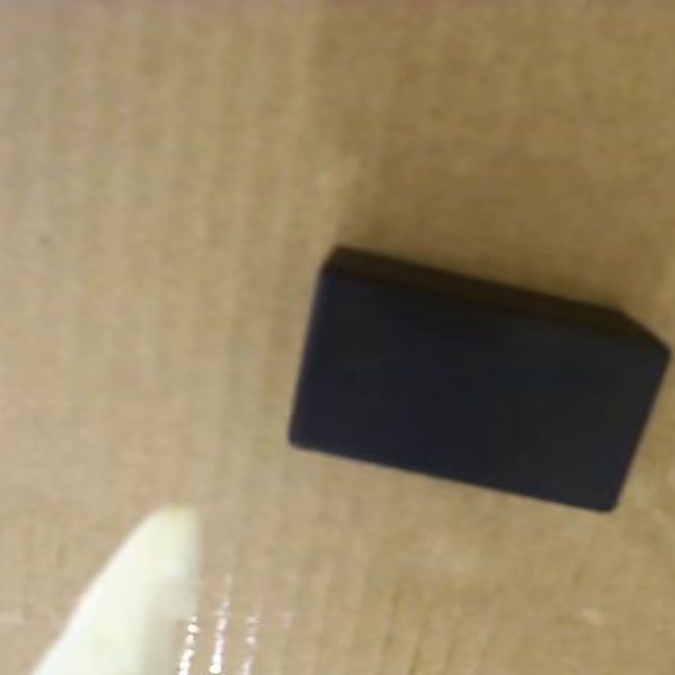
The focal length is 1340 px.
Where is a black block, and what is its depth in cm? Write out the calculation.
Position in the image: (446, 375)
Endpoints: (306, 344), (645, 419)
Span in pixels = √((645 - 306)² + (419 - 344)²) = 347 px
Physical span ≈ 3.6 cm
Depth = focal length × physical span / span in pixels = 1340 × 3.6 / 347 = 13.9 cm
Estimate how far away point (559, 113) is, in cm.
14.3
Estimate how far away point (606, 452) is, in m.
0.141
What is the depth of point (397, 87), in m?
0.141
